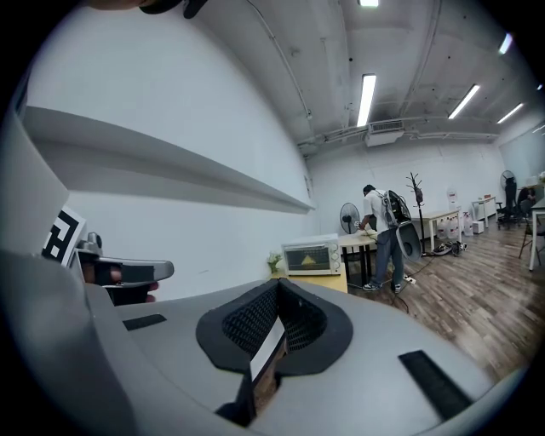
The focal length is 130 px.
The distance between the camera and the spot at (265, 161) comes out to 1.02 m.
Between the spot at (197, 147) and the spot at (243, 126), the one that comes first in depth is the spot at (197, 147).
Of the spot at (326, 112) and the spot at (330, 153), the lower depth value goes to the spot at (326, 112).
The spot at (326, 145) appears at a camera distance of 3.44 m.
